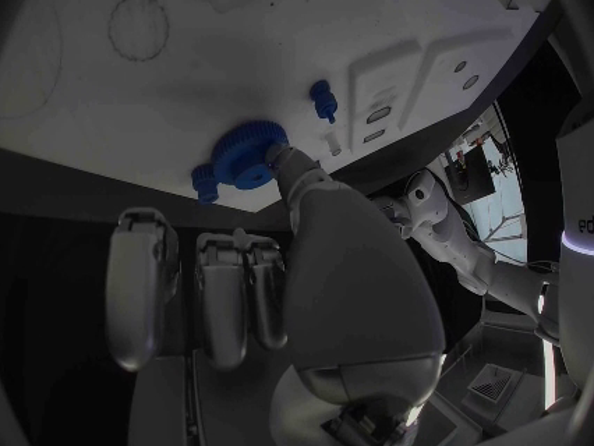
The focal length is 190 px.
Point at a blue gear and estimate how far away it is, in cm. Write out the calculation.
Location: (237, 159)
Opposite edges: (233, 184), (261, 122)
Size in the image = √((261 − 233)² + (184 − 122)²) = 68 px
Actual size ≈ 4.4 cm
Depth = focal length × actual size ÷ size in the image = 190 × 4.4 ÷ 68 = 12.3 cm
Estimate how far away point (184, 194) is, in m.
0.158
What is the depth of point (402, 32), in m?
0.078
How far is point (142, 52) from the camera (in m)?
0.048
